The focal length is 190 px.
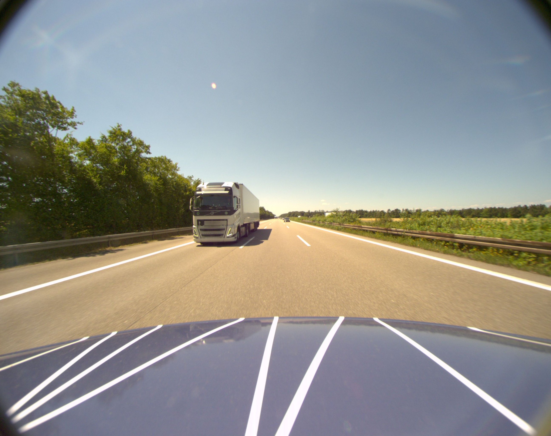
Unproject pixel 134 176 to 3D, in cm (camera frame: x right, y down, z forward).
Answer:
(-1197, -366, 1628)

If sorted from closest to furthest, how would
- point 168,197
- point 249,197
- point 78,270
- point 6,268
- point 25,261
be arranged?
point 78,270 < point 6,268 < point 25,261 < point 249,197 < point 168,197

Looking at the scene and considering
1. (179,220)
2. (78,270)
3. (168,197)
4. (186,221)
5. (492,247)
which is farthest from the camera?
(186,221)

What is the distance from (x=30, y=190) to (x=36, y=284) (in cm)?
770

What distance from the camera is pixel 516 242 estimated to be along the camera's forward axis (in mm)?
5753

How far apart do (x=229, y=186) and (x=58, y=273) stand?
7.93 m

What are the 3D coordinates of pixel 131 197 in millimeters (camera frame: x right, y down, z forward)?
(-12495, -1918, 16692)

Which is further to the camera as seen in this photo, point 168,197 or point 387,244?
point 168,197

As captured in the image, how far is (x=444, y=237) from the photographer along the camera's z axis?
25.3 ft

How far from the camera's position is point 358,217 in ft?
65.8

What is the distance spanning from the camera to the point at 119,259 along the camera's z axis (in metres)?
8.53

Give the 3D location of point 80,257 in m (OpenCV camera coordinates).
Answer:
(-9.53, 1.81, 9.39)

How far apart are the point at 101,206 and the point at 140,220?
4.30 metres

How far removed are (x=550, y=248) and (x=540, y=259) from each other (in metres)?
0.32

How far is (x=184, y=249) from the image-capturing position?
1085cm

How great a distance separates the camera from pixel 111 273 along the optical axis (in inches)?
250

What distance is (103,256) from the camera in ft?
31.4

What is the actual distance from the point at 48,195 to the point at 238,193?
1005 cm

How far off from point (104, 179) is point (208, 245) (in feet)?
32.3

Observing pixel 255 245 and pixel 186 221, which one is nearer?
pixel 255 245

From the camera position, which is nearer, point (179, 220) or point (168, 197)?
point (168, 197)

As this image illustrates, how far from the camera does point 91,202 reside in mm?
12800

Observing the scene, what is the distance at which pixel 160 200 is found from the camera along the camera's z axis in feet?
67.0
